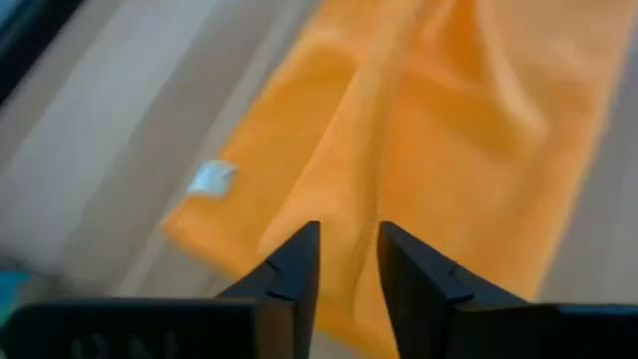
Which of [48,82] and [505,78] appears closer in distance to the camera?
[505,78]

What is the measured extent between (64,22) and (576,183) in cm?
35.6

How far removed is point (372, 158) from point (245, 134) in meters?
0.079

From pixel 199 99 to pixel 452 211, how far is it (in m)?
0.170

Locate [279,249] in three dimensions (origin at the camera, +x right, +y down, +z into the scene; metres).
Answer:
(-0.011, 0.017, 0.081)

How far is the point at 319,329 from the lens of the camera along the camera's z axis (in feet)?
0.529

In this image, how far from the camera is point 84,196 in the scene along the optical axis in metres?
0.196

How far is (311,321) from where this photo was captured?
82 millimetres

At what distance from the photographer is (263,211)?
183mm

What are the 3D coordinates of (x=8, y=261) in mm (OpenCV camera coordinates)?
(-183, 46, 187)

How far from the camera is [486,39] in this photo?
0.206 metres

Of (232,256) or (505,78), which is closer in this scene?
(232,256)

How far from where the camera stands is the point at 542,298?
16.2 cm

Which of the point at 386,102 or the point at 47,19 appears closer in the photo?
the point at 386,102

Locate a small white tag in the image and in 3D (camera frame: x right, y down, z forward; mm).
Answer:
[212,179], at (-64, -2, 189)

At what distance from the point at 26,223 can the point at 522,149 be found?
0.298 metres

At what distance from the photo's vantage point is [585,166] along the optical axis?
179 millimetres

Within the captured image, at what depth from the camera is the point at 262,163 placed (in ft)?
0.628
